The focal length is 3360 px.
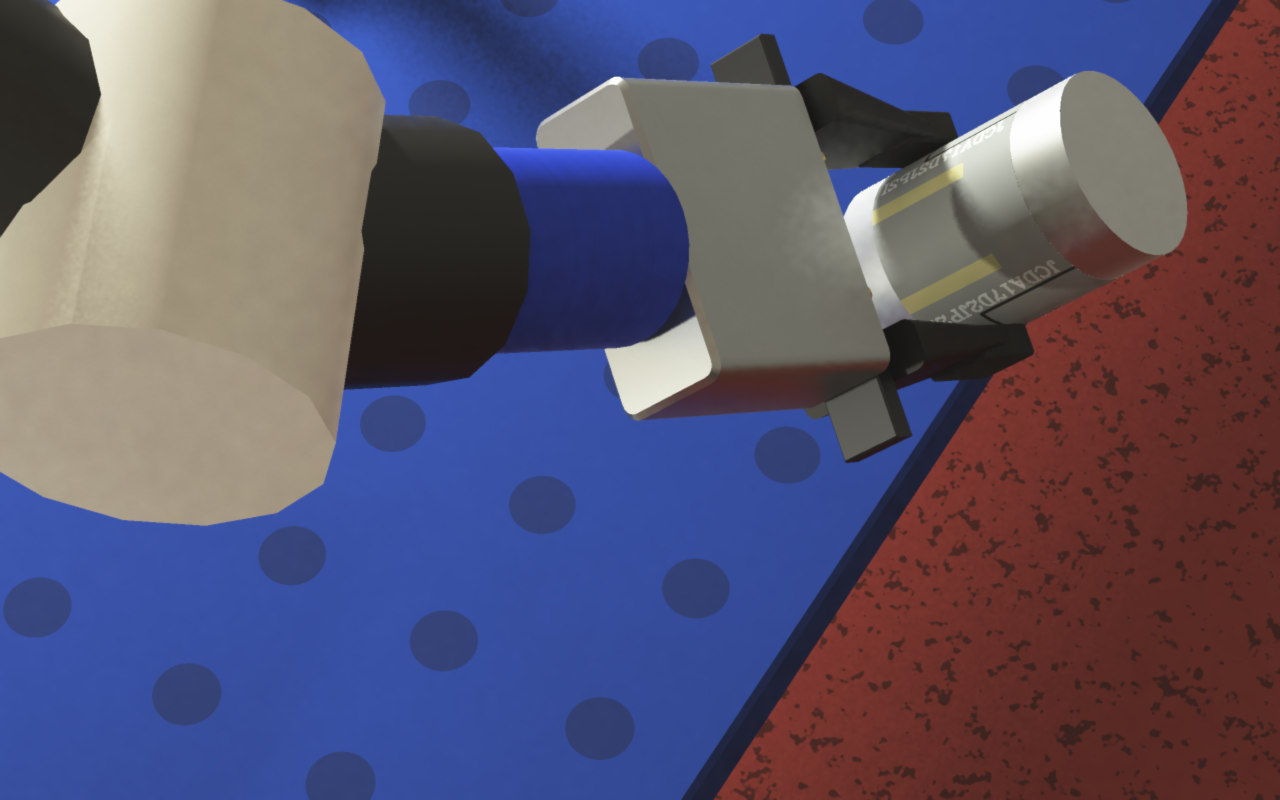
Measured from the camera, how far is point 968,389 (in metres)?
1.028

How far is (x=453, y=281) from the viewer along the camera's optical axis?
65.1 centimetres

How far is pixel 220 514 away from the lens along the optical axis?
2.089 ft

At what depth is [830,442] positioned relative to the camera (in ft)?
3.305

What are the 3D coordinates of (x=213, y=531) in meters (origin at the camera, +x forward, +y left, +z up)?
(0.990, 0.126, -0.039)

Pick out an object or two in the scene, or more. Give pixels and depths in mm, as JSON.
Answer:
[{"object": "bottle", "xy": [1023, 210], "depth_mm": 789}]

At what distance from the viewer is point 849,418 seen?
2.529ft

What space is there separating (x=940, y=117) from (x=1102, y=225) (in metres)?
0.063

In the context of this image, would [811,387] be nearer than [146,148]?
No

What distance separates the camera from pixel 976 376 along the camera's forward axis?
32.26 inches

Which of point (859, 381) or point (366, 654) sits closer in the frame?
point (859, 381)

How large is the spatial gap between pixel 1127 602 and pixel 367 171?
4.433 ft

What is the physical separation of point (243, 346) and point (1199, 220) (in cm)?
154.8

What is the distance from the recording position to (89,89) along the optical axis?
23.98 inches

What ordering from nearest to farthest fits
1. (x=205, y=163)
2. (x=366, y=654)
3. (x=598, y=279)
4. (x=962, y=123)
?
1. (x=205, y=163)
2. (x=598, y=279)
3. (x=366, y=654)
4. (x=962, y=123)

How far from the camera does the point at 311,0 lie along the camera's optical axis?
109.2cm

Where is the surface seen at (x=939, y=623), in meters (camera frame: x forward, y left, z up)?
(1.928, -0.172, -0.128)

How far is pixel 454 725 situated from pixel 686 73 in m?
0.241
